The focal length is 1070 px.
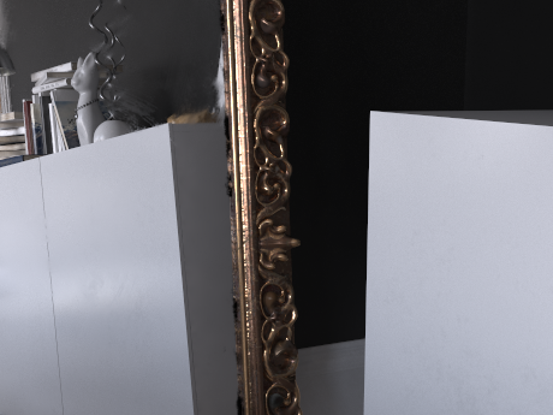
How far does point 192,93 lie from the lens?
2038mm

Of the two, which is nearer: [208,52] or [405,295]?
[405,295]

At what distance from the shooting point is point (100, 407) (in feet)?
6.44

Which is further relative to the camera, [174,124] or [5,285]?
[174,124]

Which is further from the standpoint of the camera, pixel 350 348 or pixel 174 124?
pixel 350 348

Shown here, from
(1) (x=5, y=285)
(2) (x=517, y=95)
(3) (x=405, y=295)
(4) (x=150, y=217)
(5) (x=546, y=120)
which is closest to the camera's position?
(5) (x=546, y=120)

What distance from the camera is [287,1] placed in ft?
7.46

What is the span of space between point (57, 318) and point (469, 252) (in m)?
0.77

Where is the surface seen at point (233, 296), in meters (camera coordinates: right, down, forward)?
(-0.08, 0.17, 2.10)

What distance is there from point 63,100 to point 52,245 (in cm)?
25

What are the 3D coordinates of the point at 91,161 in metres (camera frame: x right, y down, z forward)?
(-0.33, -0.08, 1.94)

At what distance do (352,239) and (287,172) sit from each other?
375 millimetres

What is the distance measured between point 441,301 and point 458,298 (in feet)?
0.14

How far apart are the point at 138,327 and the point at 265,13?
65cm

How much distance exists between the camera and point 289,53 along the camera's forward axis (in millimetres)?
2289

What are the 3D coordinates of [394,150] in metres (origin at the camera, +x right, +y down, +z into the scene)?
(0.19, -0.09, 1.71)

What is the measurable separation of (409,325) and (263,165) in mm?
533

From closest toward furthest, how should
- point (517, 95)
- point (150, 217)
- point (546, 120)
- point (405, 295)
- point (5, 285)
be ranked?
1. point (546, 120)
2. point (405, 295)
3. point (5, 285)
4. point (150, 217)
5. point (517, 95)

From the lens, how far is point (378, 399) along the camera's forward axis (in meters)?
1.79

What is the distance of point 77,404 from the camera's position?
1.94 m

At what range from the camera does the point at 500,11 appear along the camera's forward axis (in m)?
2.42

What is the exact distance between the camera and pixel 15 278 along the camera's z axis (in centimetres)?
188

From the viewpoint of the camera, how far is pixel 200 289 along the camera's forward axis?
81.0 inches
